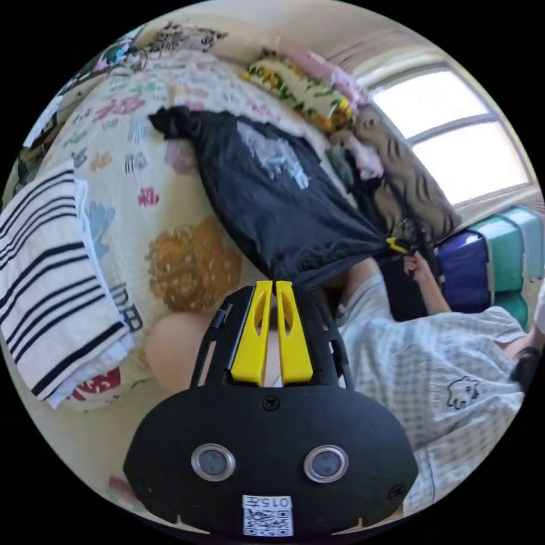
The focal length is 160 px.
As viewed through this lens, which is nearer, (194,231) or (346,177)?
(194,231)

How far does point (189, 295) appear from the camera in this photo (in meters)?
0.248

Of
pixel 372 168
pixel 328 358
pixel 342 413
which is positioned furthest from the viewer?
pixel 372 168

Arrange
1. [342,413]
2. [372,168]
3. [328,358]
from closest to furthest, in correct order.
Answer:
1. [342,413]
2. [328,358]
3. [372,168]

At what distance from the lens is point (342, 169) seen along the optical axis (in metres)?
0.698

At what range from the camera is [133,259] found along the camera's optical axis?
19.8 cm

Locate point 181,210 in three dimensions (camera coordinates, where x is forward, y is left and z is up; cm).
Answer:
(25.9, 18.0, 12.8)

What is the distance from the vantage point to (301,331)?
7.9 centimetres

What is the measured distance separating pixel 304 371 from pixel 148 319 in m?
0.255

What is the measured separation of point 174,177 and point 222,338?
0.352 meters

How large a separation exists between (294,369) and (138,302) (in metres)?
0.260

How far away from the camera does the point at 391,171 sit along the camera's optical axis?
0.712 metres

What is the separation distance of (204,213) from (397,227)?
105.8 centimetres

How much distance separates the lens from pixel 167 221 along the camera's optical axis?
0.788ft

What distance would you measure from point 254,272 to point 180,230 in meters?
0.167

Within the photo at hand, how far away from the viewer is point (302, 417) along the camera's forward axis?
1.57 inches

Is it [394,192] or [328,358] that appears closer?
[328,358]

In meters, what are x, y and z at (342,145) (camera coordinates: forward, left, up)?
(0.816, -0.465, 0.916)

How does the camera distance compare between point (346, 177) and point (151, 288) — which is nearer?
point (151, 288)

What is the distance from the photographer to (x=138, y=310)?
0.191 metres

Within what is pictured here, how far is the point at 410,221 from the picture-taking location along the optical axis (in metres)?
0.761

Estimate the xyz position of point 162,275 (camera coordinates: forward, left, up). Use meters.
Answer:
(0.224, 0.188, 0.003)
